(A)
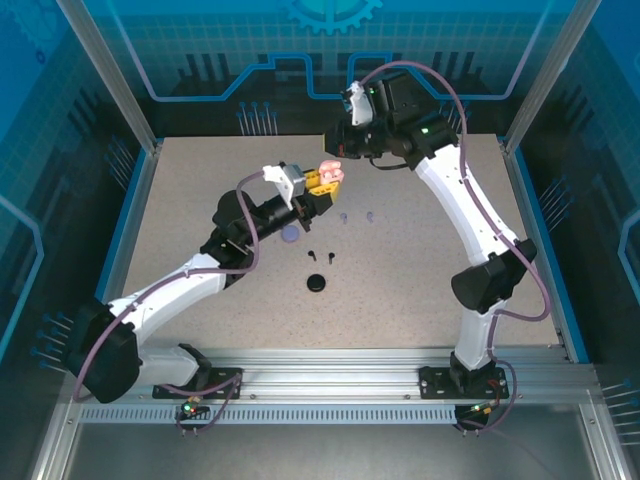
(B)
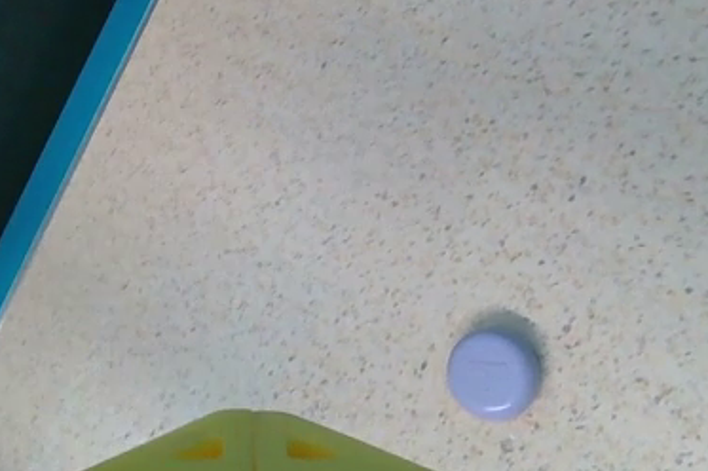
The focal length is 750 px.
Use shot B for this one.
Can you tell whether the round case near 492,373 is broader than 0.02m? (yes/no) yes
